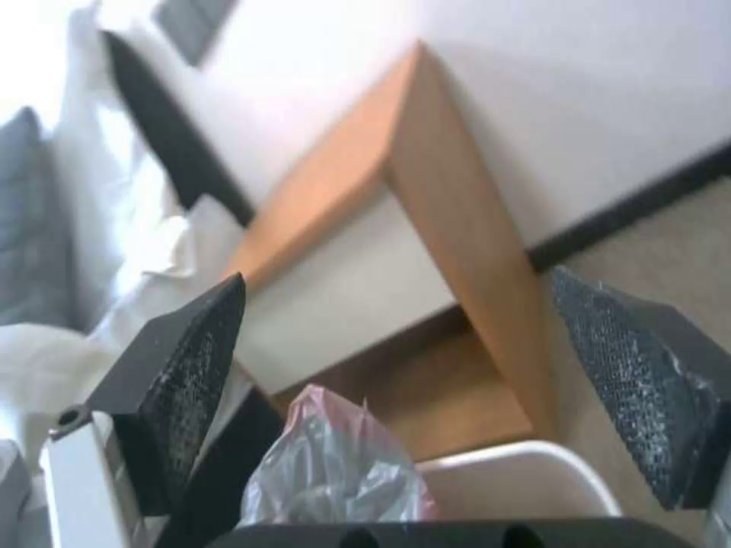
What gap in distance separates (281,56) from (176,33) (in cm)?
20.8

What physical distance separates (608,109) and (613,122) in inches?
0.86

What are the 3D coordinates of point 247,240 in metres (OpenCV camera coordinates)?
(-0.214, -0.047, 0.666)

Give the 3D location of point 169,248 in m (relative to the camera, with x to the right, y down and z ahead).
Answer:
(-0.351, -0.035, 0.654)

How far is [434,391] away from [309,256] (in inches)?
14.49

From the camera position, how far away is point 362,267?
0.455 metres

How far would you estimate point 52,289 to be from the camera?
60.2 centimetres

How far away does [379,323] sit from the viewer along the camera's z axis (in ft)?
1.620

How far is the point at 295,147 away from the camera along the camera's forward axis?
774 mm

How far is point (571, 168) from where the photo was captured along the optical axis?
683mm

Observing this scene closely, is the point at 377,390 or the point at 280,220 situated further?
the point at 377,390

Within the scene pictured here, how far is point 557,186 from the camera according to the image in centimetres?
70.5

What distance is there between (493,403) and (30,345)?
2.067 ft

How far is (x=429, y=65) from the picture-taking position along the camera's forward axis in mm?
608

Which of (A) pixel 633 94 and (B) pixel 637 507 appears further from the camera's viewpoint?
(A) pixel 633 94

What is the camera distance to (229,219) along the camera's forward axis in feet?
2.702

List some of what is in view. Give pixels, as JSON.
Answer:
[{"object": "trash can", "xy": [526, 476]}, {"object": "bag", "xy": [335, 473]}]

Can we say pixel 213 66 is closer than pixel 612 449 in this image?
No
